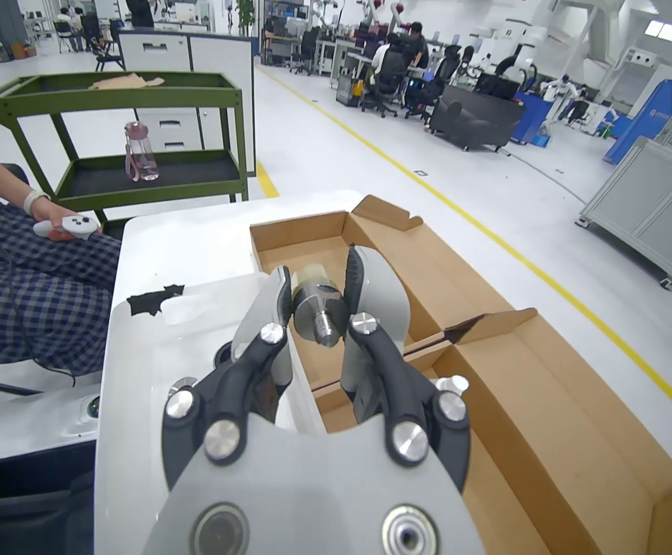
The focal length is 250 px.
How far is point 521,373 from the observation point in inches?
14.19

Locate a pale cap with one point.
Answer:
[311, 274]

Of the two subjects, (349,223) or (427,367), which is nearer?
(427,367)

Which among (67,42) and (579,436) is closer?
(579,436)

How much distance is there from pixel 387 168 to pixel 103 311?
99.83 inches

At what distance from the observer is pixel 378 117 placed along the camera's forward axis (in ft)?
13.37

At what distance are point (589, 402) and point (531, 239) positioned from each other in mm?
2069

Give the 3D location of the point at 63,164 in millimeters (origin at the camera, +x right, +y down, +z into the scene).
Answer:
(-2030, -812, 1824)

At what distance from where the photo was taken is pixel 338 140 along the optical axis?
2.96 m

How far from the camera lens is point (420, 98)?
434.7cm

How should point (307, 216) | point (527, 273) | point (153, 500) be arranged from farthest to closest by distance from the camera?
point (527, 273), point (307, 216), point (153, 500)

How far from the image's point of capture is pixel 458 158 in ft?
10.36

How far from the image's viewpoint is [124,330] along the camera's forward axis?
30.8 cm

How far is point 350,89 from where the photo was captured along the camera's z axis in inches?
171.36

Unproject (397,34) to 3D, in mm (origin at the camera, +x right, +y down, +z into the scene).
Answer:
(1169, -3756, 3800)

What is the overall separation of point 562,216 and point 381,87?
3.40 m

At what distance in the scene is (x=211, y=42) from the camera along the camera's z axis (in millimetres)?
1348

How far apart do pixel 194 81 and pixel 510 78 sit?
4.08 metres
